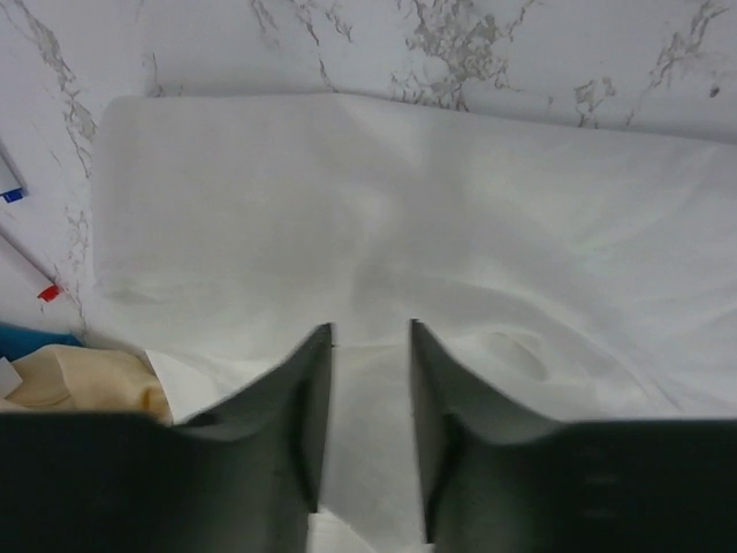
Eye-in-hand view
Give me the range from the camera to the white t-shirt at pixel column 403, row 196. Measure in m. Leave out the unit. 0.176
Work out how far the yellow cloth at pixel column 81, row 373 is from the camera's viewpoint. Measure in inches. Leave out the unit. 9.3
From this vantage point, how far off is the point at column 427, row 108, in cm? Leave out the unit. 15.8
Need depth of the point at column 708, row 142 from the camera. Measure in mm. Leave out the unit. 145
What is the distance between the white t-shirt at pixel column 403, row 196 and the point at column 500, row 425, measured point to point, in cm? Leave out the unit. 12.0
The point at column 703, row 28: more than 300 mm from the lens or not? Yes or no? no
